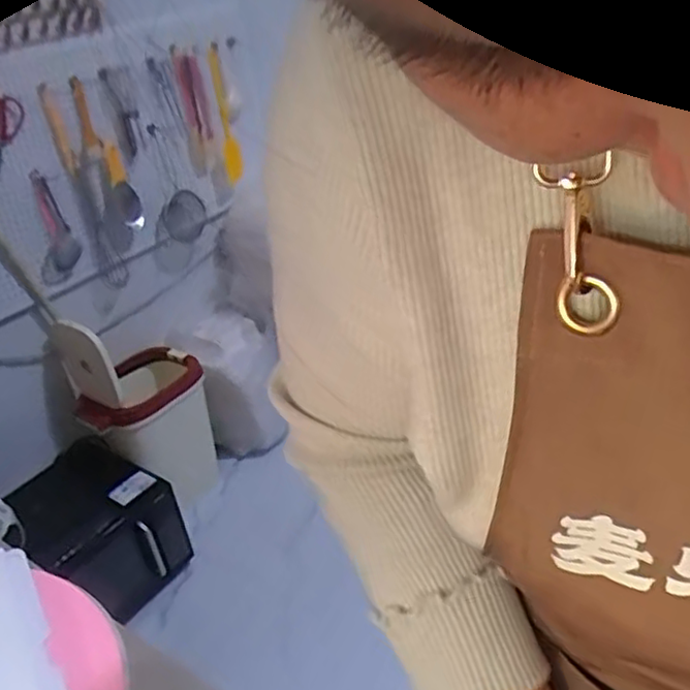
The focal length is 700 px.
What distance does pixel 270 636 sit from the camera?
1.339 metres

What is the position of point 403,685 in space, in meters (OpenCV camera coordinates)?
(0.107, 0.623, 1.284)

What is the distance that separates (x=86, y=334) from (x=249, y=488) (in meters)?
0.565

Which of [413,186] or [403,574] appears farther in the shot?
[403,574]

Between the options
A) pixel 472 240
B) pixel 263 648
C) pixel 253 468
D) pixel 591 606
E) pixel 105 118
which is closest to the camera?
pixel 472 240

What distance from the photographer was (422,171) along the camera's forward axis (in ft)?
0.809

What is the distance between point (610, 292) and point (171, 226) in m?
1.555

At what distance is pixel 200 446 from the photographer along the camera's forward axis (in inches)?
67.14

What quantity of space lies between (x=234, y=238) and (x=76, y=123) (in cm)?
49.0

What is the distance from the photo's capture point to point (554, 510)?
0.924 ft

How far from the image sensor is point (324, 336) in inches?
13.49

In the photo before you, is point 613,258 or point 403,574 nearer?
point 613,258

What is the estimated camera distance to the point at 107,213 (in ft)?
5.162

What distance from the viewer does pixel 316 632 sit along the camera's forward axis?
4.448 ft

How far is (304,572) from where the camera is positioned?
145.5 centimetres

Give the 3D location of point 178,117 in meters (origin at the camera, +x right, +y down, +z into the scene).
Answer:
(-0.401, -0.548, 1.687)

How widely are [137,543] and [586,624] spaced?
4.217ft

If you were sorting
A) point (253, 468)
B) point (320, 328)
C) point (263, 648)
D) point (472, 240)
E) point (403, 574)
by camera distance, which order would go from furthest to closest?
1. point (253, 468)
2. point (263, 648)
3. point (403, 574)
4. point (320, 328)
5. point (472, 240)

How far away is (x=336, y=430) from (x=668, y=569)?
7.49 inches

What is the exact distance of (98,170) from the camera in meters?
1.526

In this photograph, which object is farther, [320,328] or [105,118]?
[105,118]

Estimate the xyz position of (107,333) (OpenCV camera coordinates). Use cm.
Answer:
(-52.5, -2.6, 155.5)

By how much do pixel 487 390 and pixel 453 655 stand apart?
0.187 m
